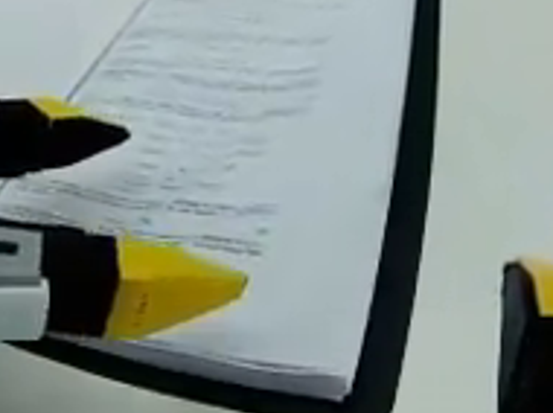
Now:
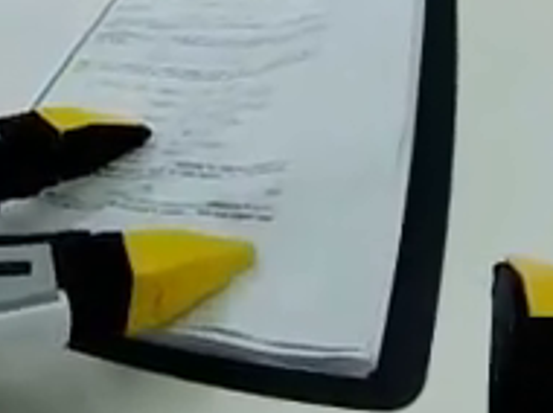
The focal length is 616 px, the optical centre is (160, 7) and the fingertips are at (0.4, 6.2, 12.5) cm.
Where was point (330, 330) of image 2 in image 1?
[309, 354]
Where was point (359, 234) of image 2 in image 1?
[339, 271]
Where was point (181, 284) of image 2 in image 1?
[168, 297]
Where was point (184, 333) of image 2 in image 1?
[172, 351]
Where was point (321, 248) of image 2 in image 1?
[304, 282]
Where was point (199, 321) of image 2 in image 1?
[184, 339]
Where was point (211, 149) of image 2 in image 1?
[206, 189]
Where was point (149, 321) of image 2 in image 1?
[132, 327]
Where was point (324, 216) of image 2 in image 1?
[309, 254]
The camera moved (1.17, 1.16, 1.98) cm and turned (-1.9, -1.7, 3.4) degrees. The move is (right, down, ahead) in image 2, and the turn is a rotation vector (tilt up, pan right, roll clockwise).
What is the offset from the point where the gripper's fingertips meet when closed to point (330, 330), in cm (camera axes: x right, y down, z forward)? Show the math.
In image 1: (309, 354)
Lens distortion: too large to triangulate
Estimated depth ≈ 15.8 cm
Right of the camera ≈ 5.0 cm
Down from the camera ≈ 9.5 cm
From the fingertips = (right, down, depth) - fingertips = (5.0, 9.5, 15.8) - (0.4, 6.2, 12.5) = (4.6, 3.3, 3.3) cm
If I closed now, would that point be between the fingertips? no
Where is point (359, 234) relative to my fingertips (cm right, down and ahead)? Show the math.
In image 1: (339, 271)
Lens distortion: too large to triangulate
Estimated depth ≈ 18.4 cm
Right of the camera ≈ 6.5 cm
Down from the camera ≈ 7.4 cm
From the fingertips = (right, down, depth) - fingertips = (6.5, 7.4, 18.4) - (0.4, 6.2, 12.5) = (6.1, 1.2, 5.9) cm
If I closed now, would that point be between the fingertips? no
